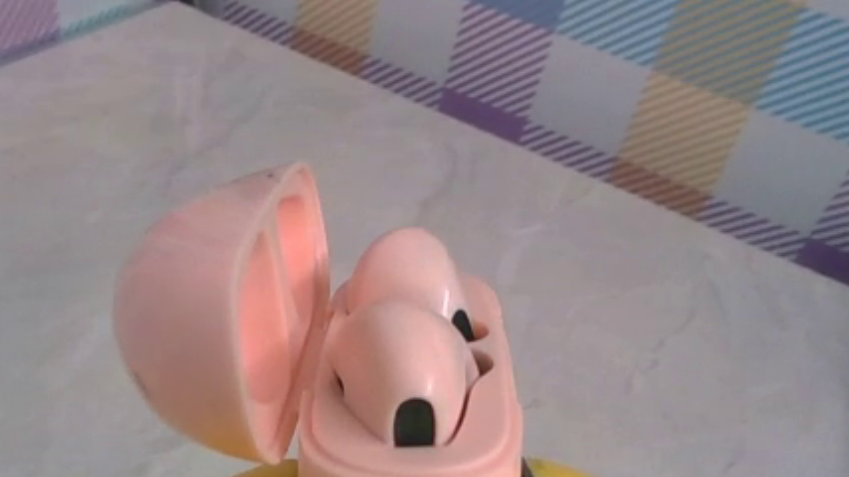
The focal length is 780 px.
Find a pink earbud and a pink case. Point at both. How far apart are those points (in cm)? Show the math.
Pink earbud: pixel (400, 360), depth ≈ 7.2 cm
Pink case: pixel (227, 309), depth ≈ 6.7 cm
Gap in the image plane ≈ 1.6 cm
Depth gap = 7.2 - 6.7 = 0.5 cm
Total distance = √(gap in the image plane² + depth gap²) = √(1.6² + 0.5²) = 1.7 cm
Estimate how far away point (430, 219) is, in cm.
55.7
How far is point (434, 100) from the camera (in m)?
0.774
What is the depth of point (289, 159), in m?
0.582
